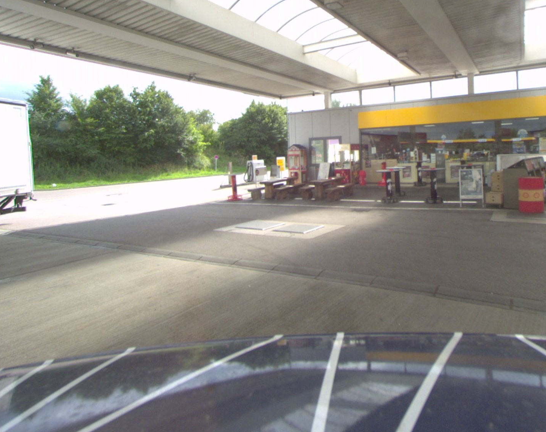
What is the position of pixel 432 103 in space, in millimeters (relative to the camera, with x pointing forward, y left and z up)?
(13955, -7028, 4890)

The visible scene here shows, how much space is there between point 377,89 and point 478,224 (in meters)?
10.3

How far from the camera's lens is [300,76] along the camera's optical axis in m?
13.8

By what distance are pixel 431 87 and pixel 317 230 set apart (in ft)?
34.3

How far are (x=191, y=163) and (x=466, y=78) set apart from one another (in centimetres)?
2835

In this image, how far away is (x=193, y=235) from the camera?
891 centimetres

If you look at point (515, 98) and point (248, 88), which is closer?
point (515, 98)

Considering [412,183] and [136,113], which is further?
[136,113]

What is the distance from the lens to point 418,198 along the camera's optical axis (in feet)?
40.6

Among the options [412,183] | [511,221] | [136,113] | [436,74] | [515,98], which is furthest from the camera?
[136,113]

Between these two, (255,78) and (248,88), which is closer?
(255,78)

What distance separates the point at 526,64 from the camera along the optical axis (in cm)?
1146

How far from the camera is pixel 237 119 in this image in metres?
42.6

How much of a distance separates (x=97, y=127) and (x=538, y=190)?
32563mm

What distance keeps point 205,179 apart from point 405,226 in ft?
81.5

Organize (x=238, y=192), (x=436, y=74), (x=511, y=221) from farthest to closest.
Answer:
(x=238, y=192) → (x=436, y=74) → (x=511, y=221)

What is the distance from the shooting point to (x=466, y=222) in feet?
26.4

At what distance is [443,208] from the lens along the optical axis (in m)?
10.1

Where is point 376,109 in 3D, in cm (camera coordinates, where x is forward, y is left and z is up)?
(1567, -495, 503)

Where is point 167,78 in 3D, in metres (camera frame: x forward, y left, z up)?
(14.02, 4.07, 5.40)

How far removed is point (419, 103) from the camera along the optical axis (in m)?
14.3

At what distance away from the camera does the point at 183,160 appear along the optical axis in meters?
36.0

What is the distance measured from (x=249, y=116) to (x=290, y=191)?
27.7m
